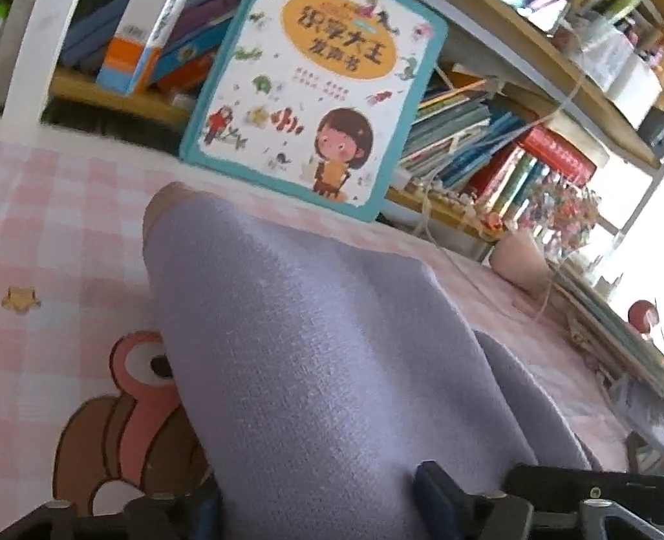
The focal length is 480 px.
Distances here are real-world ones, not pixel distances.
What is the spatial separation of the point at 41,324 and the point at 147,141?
34.4 centimetres

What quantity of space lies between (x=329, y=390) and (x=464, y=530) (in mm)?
57

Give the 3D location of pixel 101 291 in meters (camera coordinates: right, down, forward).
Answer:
(-0.122, 0.008, 0.236)

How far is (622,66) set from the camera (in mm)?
577

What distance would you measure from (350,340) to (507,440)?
8.0cm

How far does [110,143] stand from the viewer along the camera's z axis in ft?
1.388

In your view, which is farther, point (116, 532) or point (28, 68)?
point (28, 68)

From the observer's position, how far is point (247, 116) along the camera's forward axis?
18.83 inches

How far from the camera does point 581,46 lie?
54.5 centimetres

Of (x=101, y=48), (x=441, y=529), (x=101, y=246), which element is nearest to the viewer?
(x=441, y=529)

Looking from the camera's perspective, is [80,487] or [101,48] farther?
[101,48]

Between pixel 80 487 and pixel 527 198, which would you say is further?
pixel 527 198

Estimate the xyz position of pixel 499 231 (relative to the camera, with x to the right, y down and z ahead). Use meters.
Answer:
(0.250, -0.063, 0.695)

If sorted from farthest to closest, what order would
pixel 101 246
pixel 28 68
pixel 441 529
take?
pixel 28 68
pixel 101 246
pixel 441 529

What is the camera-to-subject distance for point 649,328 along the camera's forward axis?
551 mm

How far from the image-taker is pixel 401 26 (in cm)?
52.1

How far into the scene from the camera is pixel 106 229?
0.291m

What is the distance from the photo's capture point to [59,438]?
15.0cm

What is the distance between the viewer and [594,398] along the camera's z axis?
1.532 feet

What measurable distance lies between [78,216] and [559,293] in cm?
59.8

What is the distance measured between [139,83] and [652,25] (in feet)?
2.789

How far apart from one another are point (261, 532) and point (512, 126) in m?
0.734

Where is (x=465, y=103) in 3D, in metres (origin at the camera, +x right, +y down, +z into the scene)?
(0.188, -0.245, 0.651)
